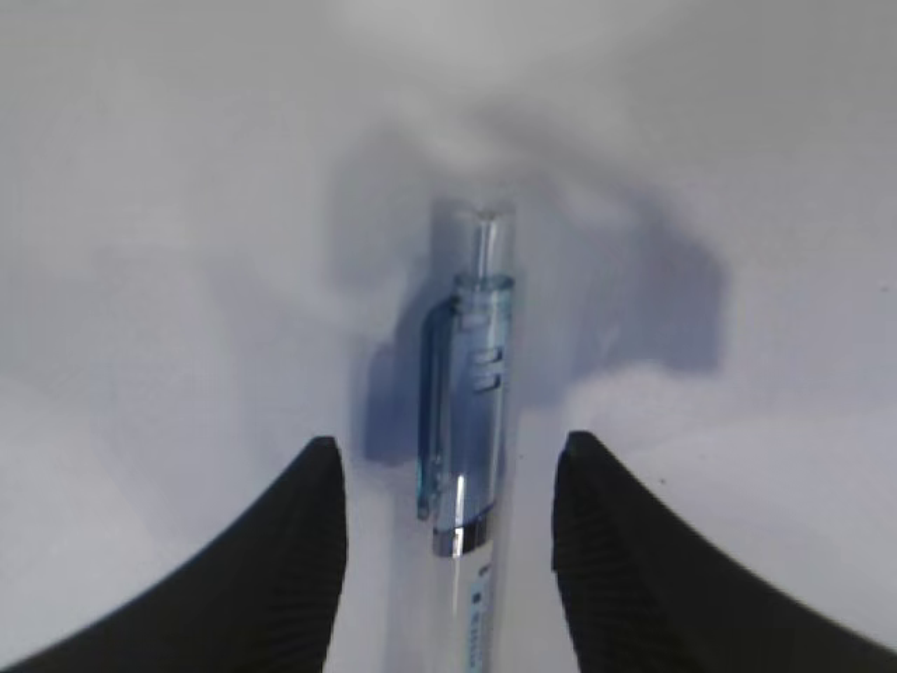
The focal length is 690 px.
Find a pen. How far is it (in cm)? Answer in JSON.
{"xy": [468, 325], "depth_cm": 11.9}
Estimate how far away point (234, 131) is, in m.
0.118
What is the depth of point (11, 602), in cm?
14.3
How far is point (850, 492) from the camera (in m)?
0.136
